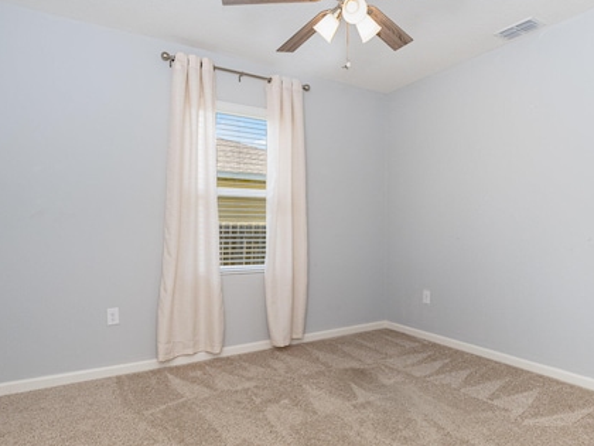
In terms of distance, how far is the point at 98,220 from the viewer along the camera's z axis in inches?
110

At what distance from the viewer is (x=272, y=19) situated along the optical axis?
8.80 feet

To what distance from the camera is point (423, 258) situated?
12.1 ft

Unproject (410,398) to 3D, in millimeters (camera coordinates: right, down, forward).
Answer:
(702, 1076, 2375)

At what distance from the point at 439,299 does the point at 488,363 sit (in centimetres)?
70

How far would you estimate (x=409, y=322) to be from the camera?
381 centimetres

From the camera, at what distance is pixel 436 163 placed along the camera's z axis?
11.7ft

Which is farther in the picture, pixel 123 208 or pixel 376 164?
pixel 376 164

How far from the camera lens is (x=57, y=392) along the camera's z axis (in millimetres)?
2535

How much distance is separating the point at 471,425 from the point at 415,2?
97.7 inches

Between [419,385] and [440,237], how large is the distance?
1425 millimetres

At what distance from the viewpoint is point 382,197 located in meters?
4.10

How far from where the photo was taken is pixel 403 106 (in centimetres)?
391

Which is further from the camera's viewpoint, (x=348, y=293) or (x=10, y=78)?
(x=348, y=293)

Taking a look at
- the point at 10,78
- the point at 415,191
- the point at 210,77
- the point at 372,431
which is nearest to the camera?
the point at 372,431

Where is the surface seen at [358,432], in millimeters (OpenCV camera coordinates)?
(317, 1068, 1986)

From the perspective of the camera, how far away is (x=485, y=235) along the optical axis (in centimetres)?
313

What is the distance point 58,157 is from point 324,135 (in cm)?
217

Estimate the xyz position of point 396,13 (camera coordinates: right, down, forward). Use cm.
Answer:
(66, -137, 256)

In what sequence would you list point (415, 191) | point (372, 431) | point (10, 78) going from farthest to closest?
1. point (415, 191)
2. point (10, 78)
3. point (372, 431)

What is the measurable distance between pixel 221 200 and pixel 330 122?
132cm

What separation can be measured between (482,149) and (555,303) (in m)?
1.29
